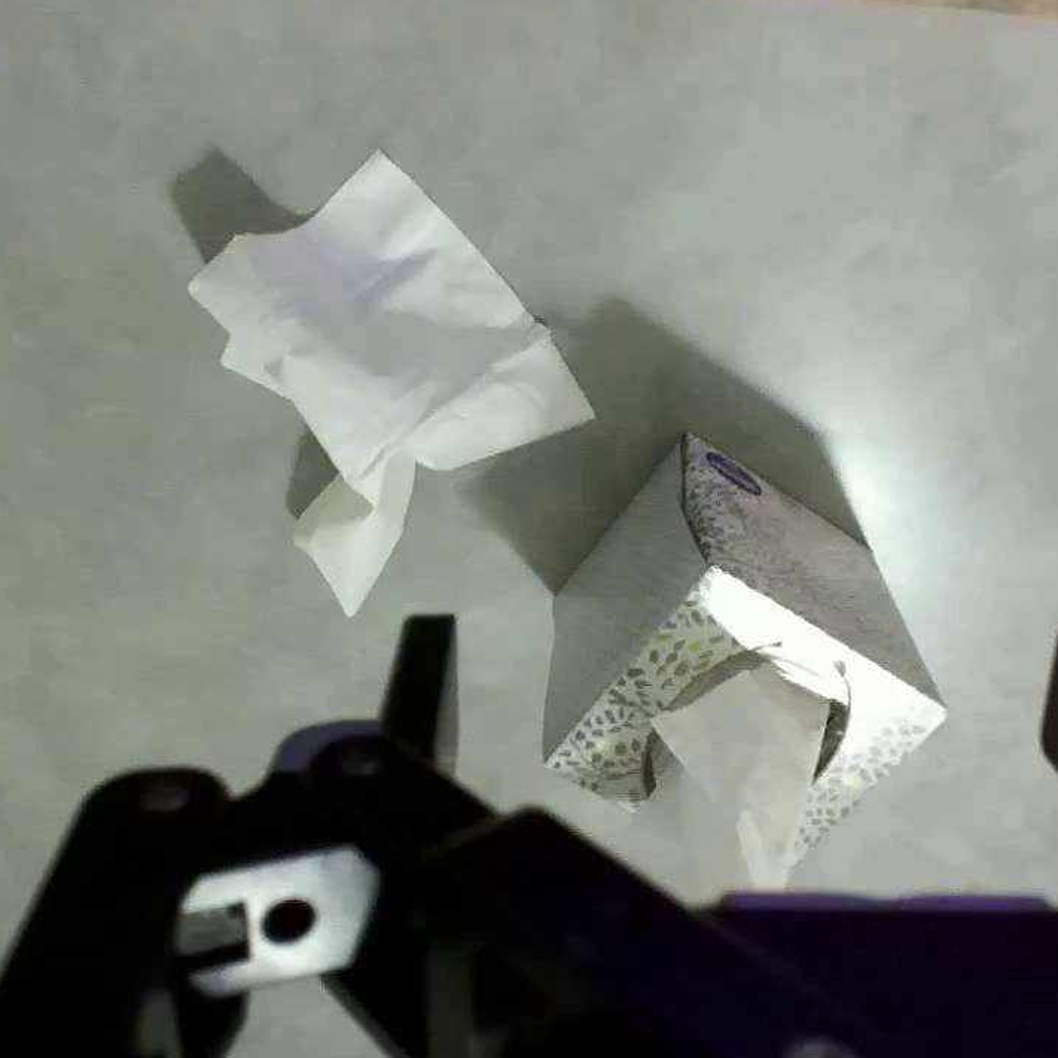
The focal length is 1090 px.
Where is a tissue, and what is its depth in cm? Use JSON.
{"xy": [381, 329], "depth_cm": 44.9}
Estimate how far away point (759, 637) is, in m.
0.397
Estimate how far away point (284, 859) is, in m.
0.111
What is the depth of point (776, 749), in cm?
36.7
